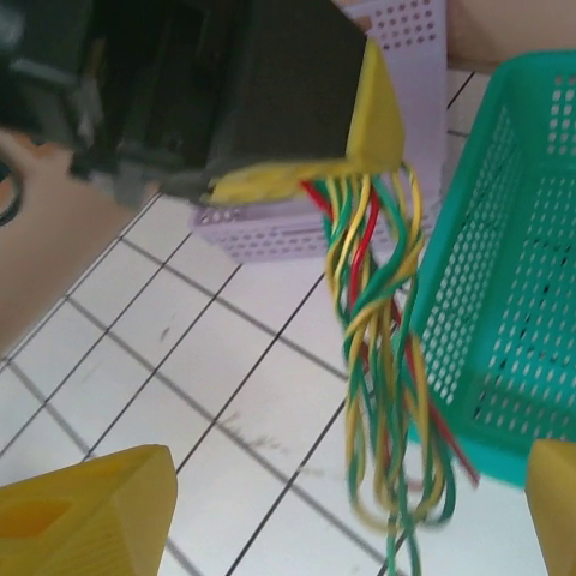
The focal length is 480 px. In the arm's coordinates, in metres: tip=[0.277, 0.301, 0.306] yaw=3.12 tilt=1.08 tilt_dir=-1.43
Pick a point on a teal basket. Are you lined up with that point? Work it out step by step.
Teal basket: pixel (570, 315)
Spot straight below the gripper: (475, 567)
Offset right in the picture ~ 0.107 m
Offset up in the picture ~ 0.177 m
Picture right, in the arm's axes = (cos(yaw), sin(yaw)) = (cos(3.12), sin(3.12)) = (-1.000, 0.022)
Picture up, in the arm's axes = (-sin(yaw), cos(yaw)) = (-0.022, -1.000)
Move = offset right * picture right + offset up * picture up = 0.107 * (-1.000, 0.022) + 0.177 * (-0.022, -1.000) = (-0.111, -0.175) m
Target = tip + move = (0.277, 0.301) + (-0.111, -0.175) = (0.166, 0.126) m
Length of the move = sqrt((-0.111)**2 + (-0.175)**2) = 0.207 m
Lined up (within 0.02 m)? 0.207 >= 0.02, so no
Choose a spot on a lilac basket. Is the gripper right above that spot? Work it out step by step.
Lilac basket: pixel (274, 231)
Spot straight below the gripper: (475, 567)
Offset right in the picture ~ -0.136 m
Offset up in the picture ~ 0.281 m
Picture right, in the arm's axes = (cos(yaw), sin(yaw)) = (cos(3.12), sin(3.12)) = (-1.000, 0.022)
Picture up, in the arm's axes = (-sin(yaw), cos(yaw)) = (-0.022, -1.000)
Move = offset right * picture right + offset up * picture up = -0.136 * (-1.000, 0.022) + 0.281 * (-0.022, -1.000) = (0.130, -0.284) m
Target = tip + move = (0.277, 0.301) + (0.130, -0.284) = (0.407, 0.017) m
Length of the move = sqrt(0.130**2 + (-0.284)**2) = 0.312 m
Lined up (within 0.02 m)? 0.312 >= 0.02, so no
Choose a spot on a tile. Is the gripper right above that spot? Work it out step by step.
Tile: pixel (221, 348)
Spot straight below the gripper: (475, 567)
Offset right in the picture ~ -0.220 m
Offset up in the picture ~ 0.203 m
Picture right, in the arm's axes = (cos(yaw), sin(yaw)) = (cos(3.12), sin(3.12)) = (-1.000, 0.022)
Picture up, in the arm's axes = (-sin(yaw), cos(yaw)) = (-0.022, -1.000)
Move = offset right * picture right + offset up * picture up = -0.220 * (-1.000, 0.022) + 0.203 * (-0.022, -1.000) = (0.216, -0.208) m
Target = tip + move = (0.277, 0.301) + (0.216, -0.208) = (0.493, 0.093) m
Length of the move = sqrt(0.216**2 + (-0.208)**2) = 0.300 m
Lined up (within 0.02 m)? 0.300 >= 0.02, so no
